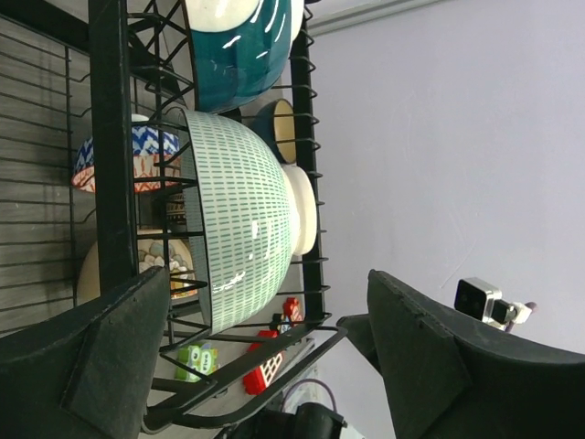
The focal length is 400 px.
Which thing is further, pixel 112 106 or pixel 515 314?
pixel 515 314

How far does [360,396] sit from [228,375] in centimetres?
84.6

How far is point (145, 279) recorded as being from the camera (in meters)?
0.117

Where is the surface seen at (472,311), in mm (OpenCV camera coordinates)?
(201, 103, 452)

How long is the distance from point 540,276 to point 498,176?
203 millimetres

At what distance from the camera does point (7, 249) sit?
32.6 cm

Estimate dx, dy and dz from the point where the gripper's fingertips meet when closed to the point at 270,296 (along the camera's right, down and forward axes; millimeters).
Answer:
(-1, 18, 39)

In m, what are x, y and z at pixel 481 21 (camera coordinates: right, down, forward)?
(0.356, -0.374, 0.761)

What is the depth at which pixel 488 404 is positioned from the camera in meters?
0.065

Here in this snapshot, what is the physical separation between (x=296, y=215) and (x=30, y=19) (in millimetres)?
321

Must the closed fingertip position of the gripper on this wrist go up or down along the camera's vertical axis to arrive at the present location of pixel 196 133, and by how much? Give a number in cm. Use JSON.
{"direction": "up", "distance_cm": 5.4}

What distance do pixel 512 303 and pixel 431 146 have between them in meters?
0.455

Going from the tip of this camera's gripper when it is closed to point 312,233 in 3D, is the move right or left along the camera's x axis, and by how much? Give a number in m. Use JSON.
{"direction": "right", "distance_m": 0.020}

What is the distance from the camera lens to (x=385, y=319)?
12.1cm

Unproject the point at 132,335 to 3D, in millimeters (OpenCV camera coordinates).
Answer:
(-43, 31, 104)

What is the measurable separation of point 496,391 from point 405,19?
0.886m

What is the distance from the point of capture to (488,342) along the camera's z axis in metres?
0.073

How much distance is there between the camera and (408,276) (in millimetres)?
866

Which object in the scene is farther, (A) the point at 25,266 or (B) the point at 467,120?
(B) the point at 467,120

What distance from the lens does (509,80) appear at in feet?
2.474

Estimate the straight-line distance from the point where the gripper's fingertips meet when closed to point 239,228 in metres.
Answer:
0.022

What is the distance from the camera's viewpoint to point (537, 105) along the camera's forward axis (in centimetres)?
74.1

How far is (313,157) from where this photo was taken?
12.75 inches

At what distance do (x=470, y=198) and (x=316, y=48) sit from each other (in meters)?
0.460

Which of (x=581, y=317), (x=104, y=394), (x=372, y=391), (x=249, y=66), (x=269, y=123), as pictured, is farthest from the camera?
(x=372, y=391)

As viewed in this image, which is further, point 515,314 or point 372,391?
point 372,391

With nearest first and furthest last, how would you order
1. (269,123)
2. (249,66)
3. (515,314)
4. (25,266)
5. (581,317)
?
(249,66), (25,266), (515,314), (269,123), (581,317)
